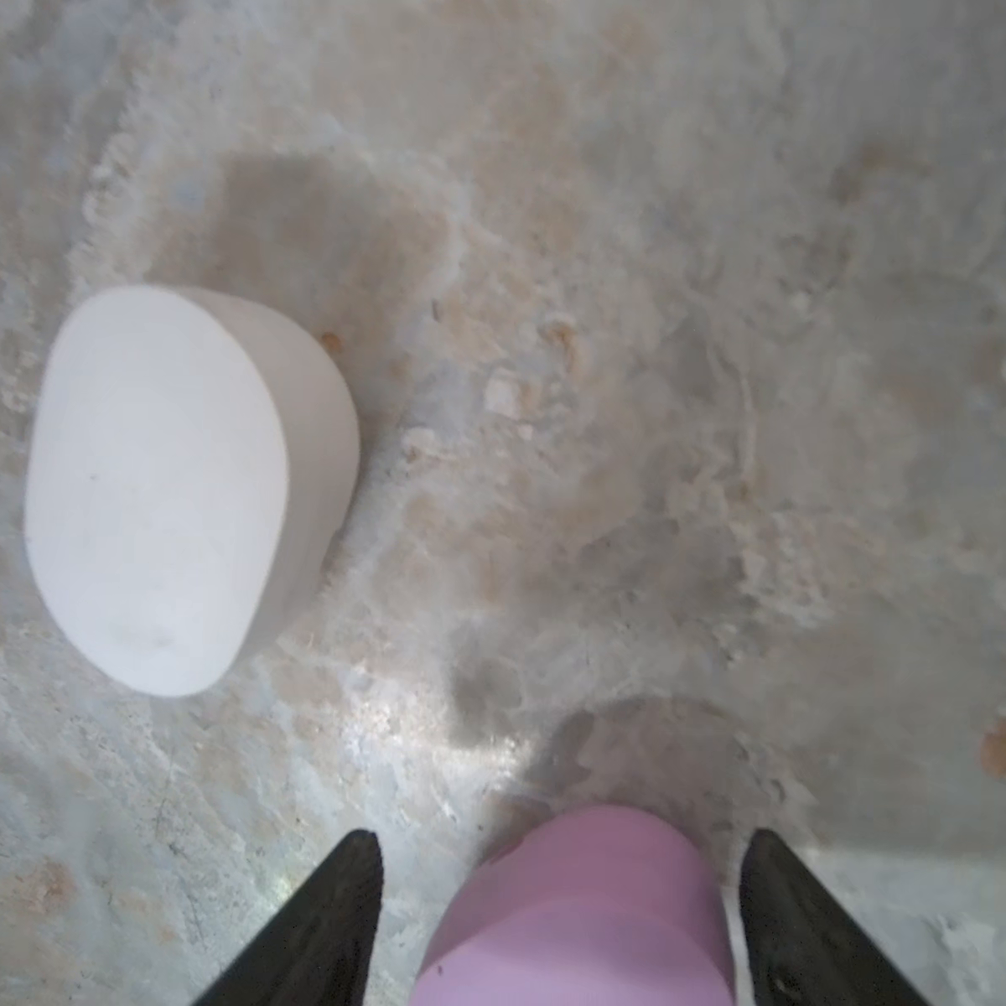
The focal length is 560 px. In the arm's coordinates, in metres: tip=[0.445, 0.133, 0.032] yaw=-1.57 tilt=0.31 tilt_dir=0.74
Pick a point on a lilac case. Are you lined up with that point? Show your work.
Lilac case: pixel (583, 906)
Spot straight below the gripper: (556, 855)
Gap right in the picture ≈ 0.006 m
Gap up in the picture ≈ 0.004 m
Picture right, in the arm's axes = (cos(yaw), sin(yaw)) = (cos(-1.57), sin(-1.57)) = (0.001, -1.000)
Picture up, in the arm's axes = (-sin(yaw), cos(yaw)) = (1.000, 0.001)
Move = gap right × picture right + gap up × picture up = 0.006 × (0.001, -1.000) + 0.004 × (1.000, 0.001) = (0.004, -0.006) m
New position = tip + move = (0.445, 0.133) + (0.004, -0.006) = (0.449, 0.127) m
Length of the move = √(0.004² + (-0.006)²) = 0.007 m
Lined up (within 0.02 m)? 0.007 < 0.02, so yes
